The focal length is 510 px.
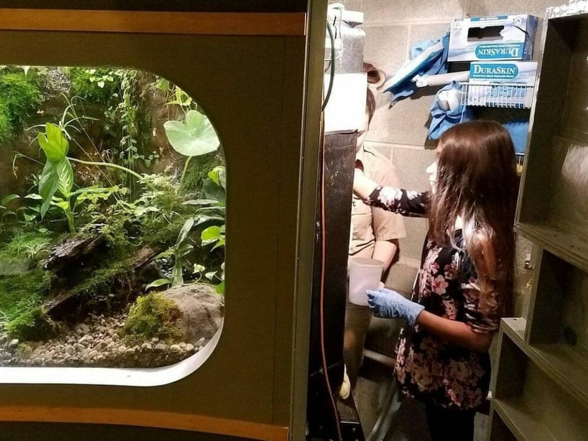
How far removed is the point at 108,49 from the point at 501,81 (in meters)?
1.30

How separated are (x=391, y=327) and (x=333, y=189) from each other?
851 mm

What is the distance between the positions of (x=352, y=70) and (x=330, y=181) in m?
0.32

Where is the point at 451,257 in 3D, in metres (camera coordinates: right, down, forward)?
(0.46, 0.11, 1.50)

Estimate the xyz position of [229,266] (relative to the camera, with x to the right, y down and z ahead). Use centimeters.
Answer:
(-11, 7, 83)

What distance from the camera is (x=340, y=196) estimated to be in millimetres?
1537

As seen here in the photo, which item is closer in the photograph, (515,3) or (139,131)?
(139,131)

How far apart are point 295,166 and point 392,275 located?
140 centimetres

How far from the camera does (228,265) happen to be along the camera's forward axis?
0.83 m

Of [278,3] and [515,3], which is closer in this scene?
[278,3]

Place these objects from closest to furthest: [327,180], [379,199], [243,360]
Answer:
[243,360] → [327,180] → [379,199]

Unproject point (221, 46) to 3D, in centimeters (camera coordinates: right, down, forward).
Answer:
(-11, -26, 76)

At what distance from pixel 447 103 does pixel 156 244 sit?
1.19 m

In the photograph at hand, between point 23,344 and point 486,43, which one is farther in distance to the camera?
point 486,43

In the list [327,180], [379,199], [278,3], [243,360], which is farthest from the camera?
[379,199]

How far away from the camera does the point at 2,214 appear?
101 centimetres

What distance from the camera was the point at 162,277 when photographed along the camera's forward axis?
102cm

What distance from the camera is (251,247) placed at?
2.69 ft

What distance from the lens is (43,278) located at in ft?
3.35

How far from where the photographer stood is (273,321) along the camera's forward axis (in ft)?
2.77

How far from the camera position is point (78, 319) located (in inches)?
39.7

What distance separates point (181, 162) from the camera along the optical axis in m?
0.94

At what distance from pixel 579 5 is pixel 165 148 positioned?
727 mm
